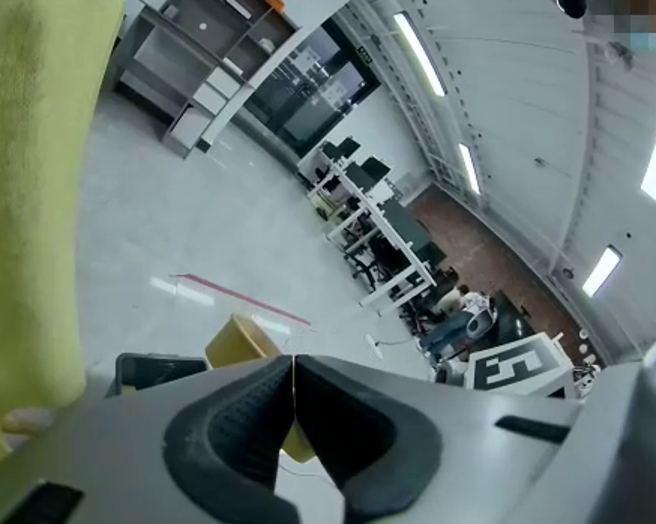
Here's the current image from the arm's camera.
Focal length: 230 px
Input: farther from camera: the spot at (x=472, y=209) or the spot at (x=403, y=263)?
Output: spot at (x=472, y=209)
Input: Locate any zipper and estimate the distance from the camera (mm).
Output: Not in the image
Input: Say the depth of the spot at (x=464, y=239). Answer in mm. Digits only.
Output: 4493
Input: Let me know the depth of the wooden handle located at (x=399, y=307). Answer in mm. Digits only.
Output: Not in this picture
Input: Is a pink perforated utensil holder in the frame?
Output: Nope
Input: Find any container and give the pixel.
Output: (x=237, y=341)
